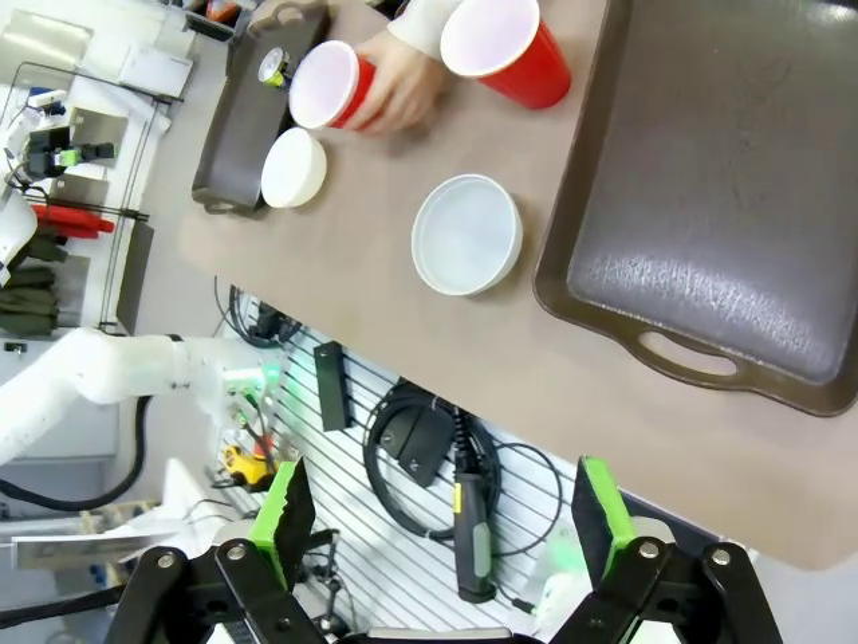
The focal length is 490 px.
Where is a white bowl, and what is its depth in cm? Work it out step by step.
Location: (465, 235)
Endpoints: (423, 278), (507, 195)
Size in the image = √((507 - 423)² + (278 - 195)²) = 118 px
Actual size ≈ 11.1 cm
Distance = focal length · actual size / size in the image = 490 · 11.1 / 118 = 46.1 cm
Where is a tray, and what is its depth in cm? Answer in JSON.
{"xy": [704, 224], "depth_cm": 34.3}
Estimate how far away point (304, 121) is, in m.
0.463
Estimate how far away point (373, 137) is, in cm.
57.3
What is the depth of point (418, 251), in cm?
46.6
